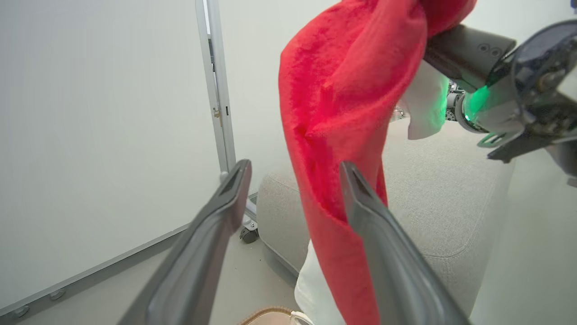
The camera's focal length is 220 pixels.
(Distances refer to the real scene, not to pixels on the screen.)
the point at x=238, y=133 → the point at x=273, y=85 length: 267 mm.
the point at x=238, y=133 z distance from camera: 920 mm.
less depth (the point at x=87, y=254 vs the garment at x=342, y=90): The garment at x=342, y=90.
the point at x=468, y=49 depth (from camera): 119 mm.
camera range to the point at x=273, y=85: 977 mm.
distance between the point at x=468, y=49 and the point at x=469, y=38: 7 mm.
